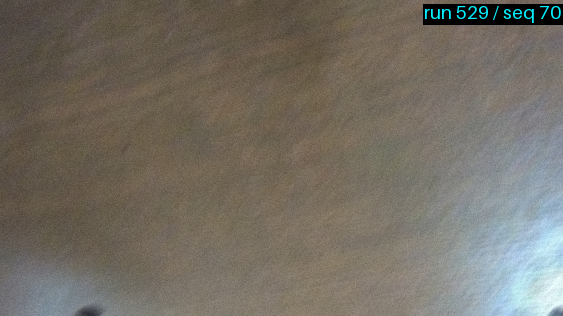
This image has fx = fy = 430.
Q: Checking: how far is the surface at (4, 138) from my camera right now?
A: 22.1 cm
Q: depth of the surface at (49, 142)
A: 21.6 cm
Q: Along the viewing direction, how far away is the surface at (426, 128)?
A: 17.5 cm
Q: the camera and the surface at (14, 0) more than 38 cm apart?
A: no
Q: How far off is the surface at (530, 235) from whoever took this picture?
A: 17.5 cm
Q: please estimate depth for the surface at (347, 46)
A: 17.4 cm
